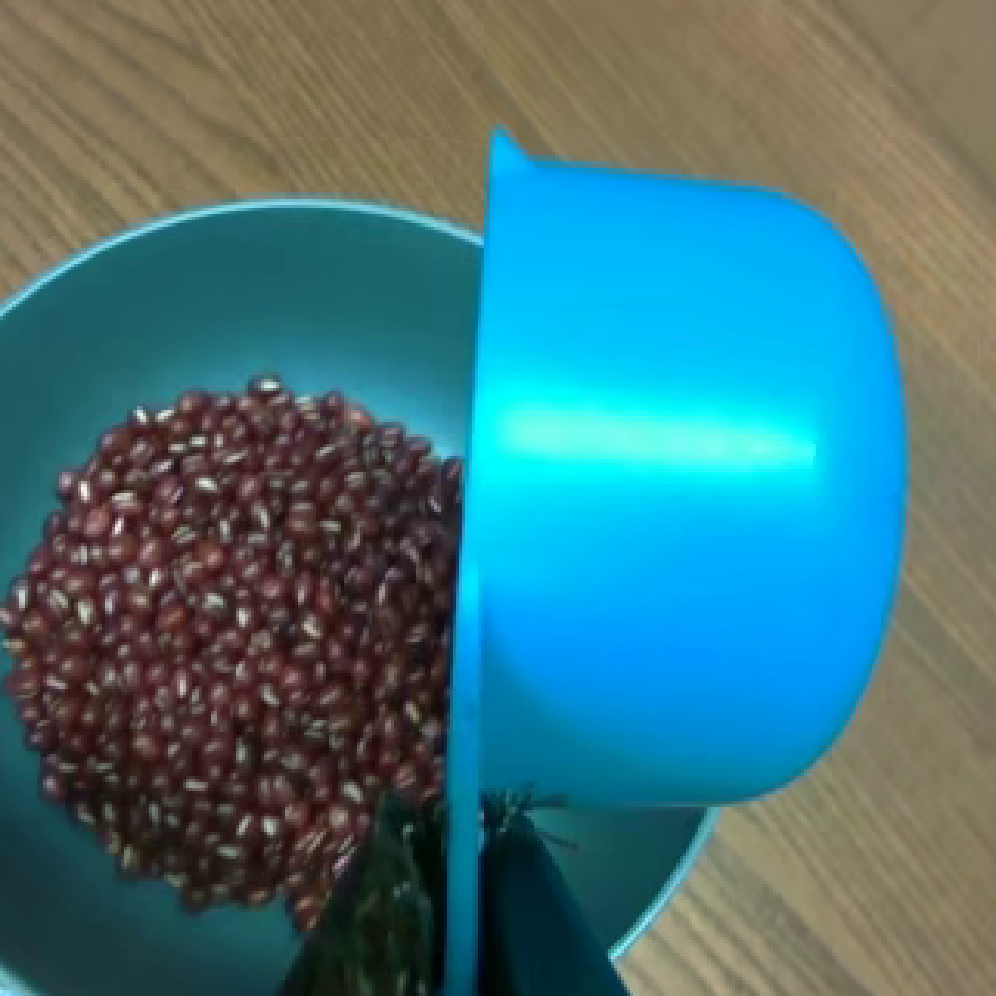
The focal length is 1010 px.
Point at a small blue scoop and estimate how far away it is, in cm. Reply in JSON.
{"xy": [687, 404], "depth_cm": 9.8}
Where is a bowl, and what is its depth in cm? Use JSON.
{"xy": [308, 290], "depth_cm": 23.2}
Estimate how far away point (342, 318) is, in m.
0.240
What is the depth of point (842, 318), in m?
0.106
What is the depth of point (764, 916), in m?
0.291
